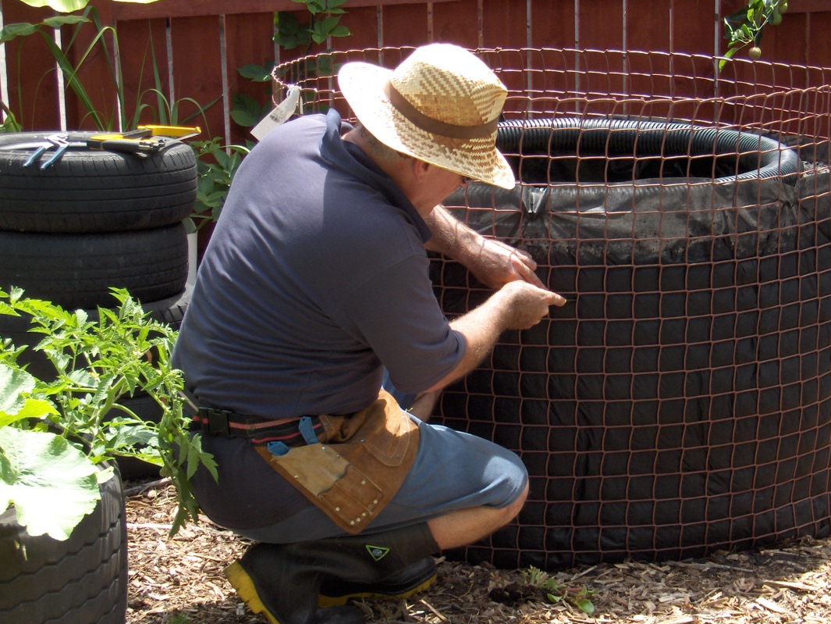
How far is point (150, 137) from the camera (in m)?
3.740
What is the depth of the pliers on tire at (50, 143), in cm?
363.9
